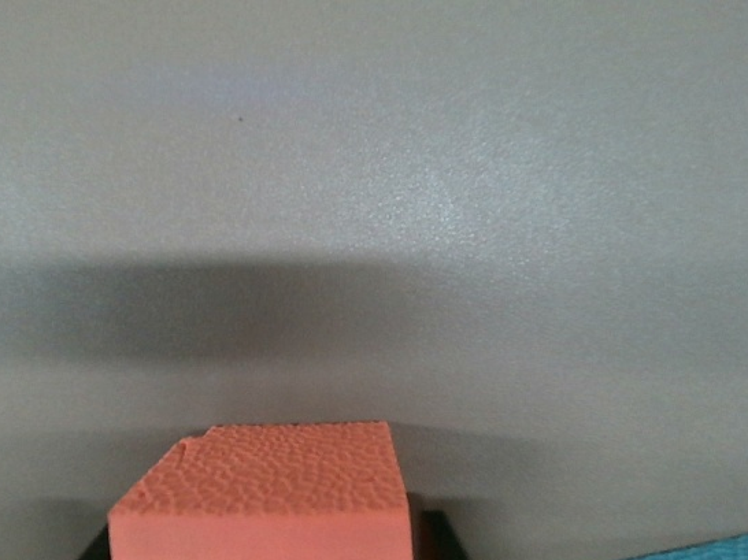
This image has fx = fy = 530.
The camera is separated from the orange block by 9.7 cm.
